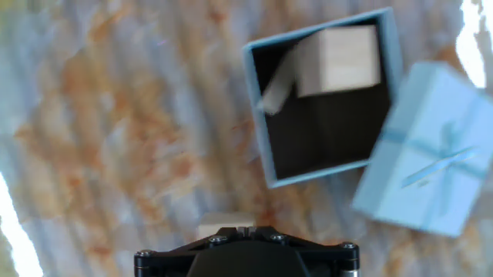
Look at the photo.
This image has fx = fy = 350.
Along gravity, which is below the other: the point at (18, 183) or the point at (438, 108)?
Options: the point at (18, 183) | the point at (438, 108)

the point at (18, 183)

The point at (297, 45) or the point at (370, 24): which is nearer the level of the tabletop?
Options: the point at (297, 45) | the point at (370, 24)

the point at (297, 45)

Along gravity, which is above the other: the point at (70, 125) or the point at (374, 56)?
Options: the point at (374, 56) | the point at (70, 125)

the point at (374, 56)

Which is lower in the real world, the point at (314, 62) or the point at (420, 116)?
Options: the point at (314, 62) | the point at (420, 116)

the point at (314, 62)

